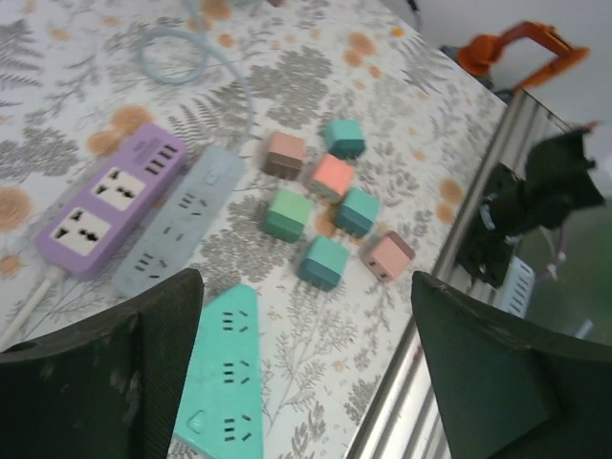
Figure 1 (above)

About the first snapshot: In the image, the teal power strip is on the left.
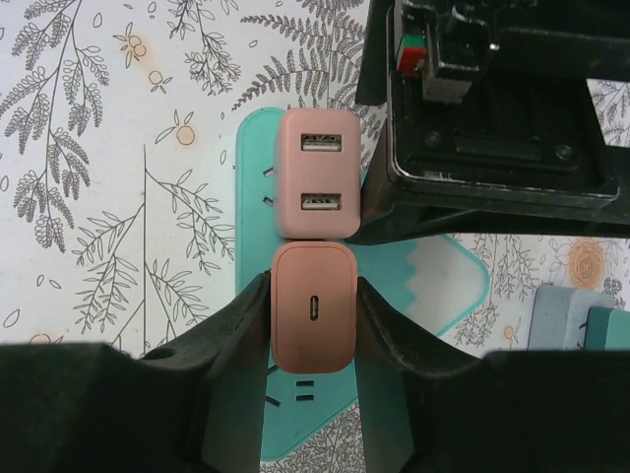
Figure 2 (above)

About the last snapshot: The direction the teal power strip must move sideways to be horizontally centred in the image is left.
